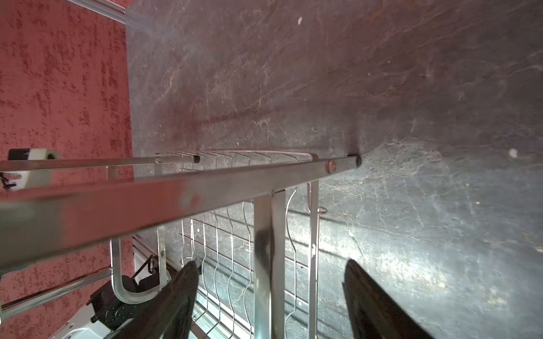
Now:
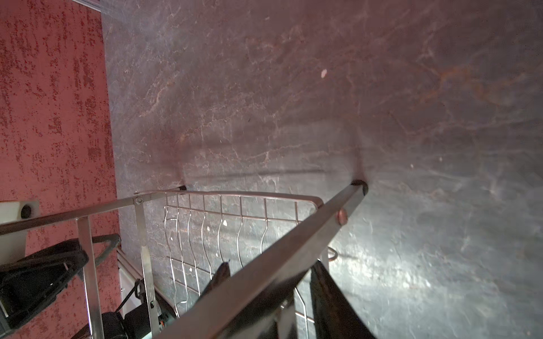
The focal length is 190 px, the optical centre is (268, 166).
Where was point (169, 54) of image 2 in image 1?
[180, 40]
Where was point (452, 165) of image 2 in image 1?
[398, 63]
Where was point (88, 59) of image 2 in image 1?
[113, 63]
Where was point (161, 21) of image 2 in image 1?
[174, 16]
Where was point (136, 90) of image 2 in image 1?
[153, 80]
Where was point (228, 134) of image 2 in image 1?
[228, 94]
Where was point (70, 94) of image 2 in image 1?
[97, 92]
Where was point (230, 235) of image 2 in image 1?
hidden
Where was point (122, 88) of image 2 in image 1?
[141, 81]
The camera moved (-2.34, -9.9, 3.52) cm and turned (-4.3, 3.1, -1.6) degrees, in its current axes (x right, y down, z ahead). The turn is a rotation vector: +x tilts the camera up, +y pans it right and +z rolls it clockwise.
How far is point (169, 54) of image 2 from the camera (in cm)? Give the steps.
Same point in image 1: (180, 40)
Lens distortion: small, but non-square pixels can throw off triangulation
Depth by eye ≈ 35.0 cm
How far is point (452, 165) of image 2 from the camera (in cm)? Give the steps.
Same point in image 1: (398, 63)
Lens distortion: small, but non-square pixels can throw off triangulation
Depth by eye ≈ 14.2 cm
